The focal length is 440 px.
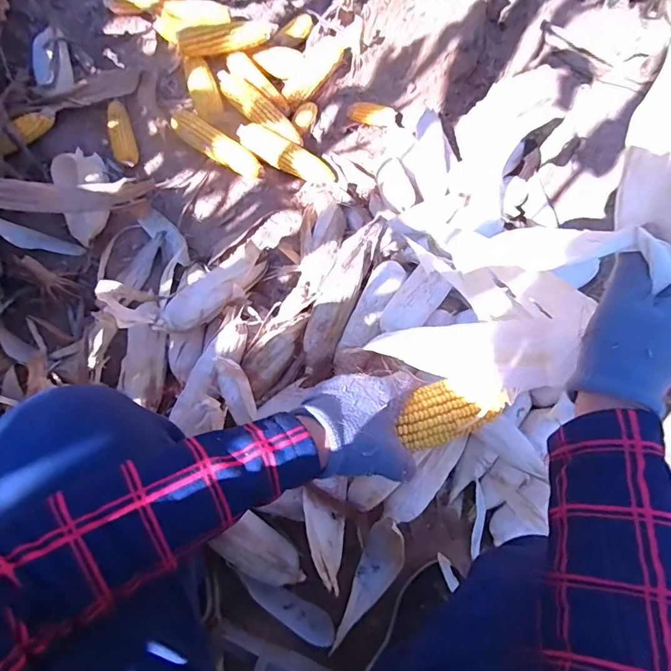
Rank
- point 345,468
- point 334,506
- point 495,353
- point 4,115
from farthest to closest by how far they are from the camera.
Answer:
point 4,115 → point 334,506 → point 495,353 → point 345,468

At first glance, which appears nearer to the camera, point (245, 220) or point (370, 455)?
point (370, 455)

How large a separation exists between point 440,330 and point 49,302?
0.70 meters

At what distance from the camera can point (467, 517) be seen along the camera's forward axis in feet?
2.23

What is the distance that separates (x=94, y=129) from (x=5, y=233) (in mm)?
267

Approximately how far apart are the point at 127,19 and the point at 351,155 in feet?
1.92

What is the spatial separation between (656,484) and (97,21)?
1246 mm

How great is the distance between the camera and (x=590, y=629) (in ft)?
0.80

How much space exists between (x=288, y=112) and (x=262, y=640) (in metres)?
0.90

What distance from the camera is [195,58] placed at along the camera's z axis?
2.807 feet

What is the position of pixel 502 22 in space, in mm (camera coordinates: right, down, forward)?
(387, -725, 1022)

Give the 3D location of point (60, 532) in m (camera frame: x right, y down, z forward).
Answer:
(-0.149, 0.107, 0.239)

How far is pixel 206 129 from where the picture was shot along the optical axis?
31.86 inches

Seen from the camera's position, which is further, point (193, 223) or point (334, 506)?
point (193, 223)

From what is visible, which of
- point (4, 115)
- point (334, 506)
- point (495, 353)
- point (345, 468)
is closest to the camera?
point (345, 468)

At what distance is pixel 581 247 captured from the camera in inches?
11.41

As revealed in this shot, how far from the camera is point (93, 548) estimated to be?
0.24 metres

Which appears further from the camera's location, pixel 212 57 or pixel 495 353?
pixel 212 57

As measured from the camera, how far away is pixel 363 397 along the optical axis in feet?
1.12

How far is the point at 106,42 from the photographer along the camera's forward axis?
3.087ft

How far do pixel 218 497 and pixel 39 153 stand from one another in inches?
34.56

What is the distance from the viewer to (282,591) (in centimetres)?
64.0

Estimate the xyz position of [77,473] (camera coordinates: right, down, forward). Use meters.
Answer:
(-0.169, 0.091, 0.290)
